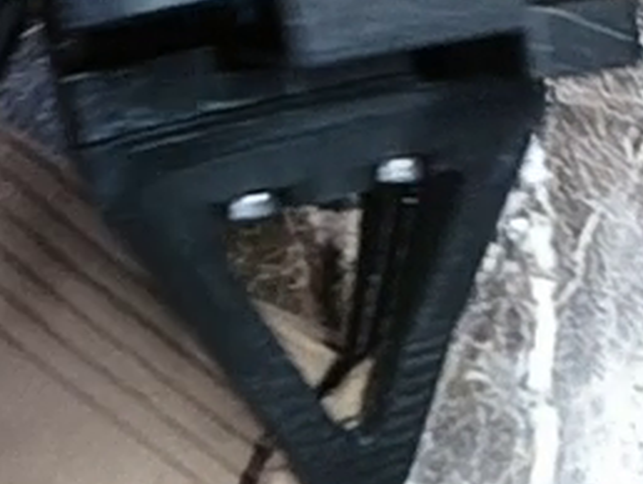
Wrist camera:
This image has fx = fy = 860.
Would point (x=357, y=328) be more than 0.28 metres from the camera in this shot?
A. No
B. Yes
A
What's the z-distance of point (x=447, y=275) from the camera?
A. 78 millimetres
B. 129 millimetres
B
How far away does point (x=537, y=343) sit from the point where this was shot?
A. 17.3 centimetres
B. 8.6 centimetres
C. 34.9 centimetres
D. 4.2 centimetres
A
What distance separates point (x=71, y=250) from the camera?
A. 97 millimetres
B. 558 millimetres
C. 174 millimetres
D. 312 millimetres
C
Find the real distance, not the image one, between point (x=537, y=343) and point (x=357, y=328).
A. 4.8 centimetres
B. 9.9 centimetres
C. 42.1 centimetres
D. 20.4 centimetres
A
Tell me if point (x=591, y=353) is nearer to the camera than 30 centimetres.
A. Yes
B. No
A
